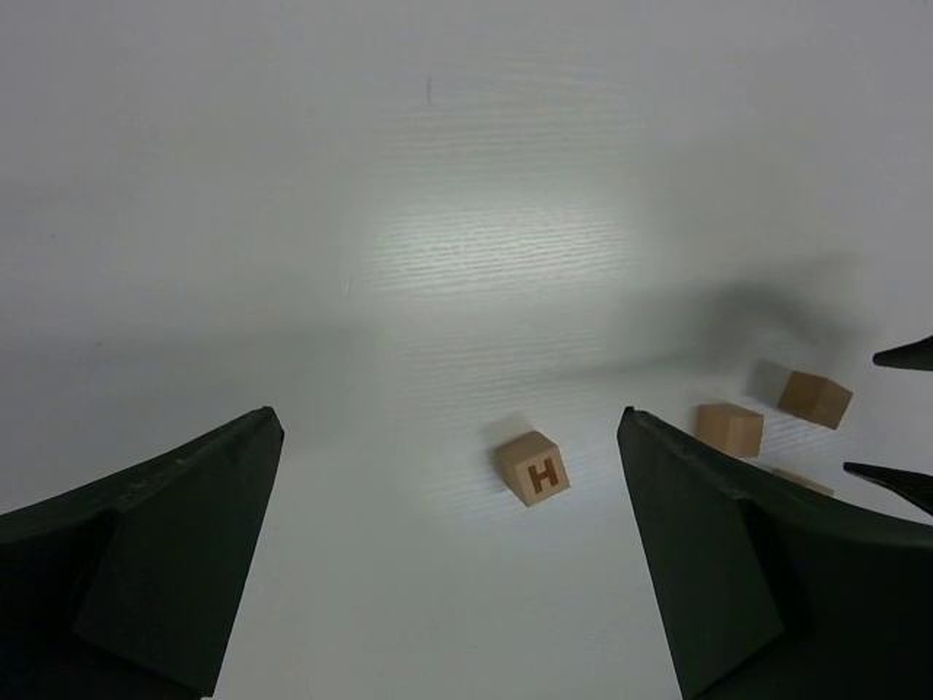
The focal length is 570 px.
* **farther from camera (the plain wood block seen at (811,397) vs the small light-brown wooden cube seen at (529,460)):** the plain wood block
